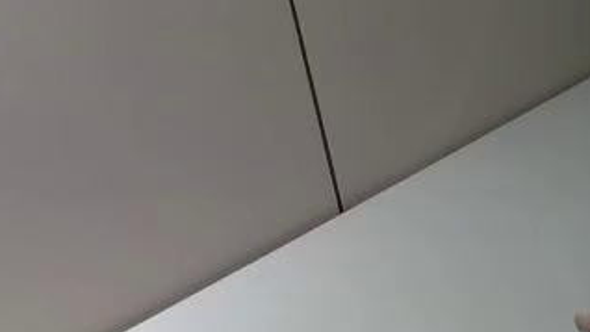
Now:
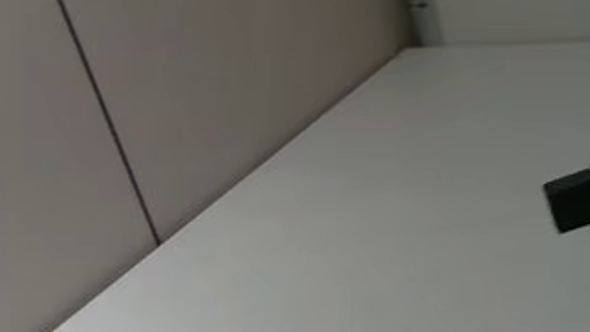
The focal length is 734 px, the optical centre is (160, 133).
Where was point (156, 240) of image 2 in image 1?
[340, 207]
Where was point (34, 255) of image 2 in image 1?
[226, 199]
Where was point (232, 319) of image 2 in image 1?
[408, 289]
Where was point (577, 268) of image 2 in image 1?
out of view
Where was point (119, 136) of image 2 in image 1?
[320, 101]
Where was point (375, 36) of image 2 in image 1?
out of view
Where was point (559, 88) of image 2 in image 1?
out of view
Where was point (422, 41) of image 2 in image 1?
out of view
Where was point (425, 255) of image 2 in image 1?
out of view
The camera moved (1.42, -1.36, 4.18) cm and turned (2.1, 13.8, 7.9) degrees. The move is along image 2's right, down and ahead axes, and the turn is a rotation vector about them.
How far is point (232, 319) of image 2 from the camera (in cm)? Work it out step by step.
Match in image 1: (408, 289)
Lens distortion: small
Without the rotation = (408, 289) rotated by (-2.1, -13.8, -7.9) degrees = (244, 286)
Shift in y = 286 - 319 = -33 px
Pixels from centre = 286 - 133 = 153 px
Depth = (focal length × move down - pixels from centre × move ahead) / shift = (734 × (-1.36) - 153 × 4.18) / (-33) = (-998.24 - 639.54) / (-33) = -1637.78 / (-33) = 49.6 cm
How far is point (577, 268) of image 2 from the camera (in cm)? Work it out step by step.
Match in image 1: out of view, so can't triangulate
Depth by eye ≈ 43.0 cm
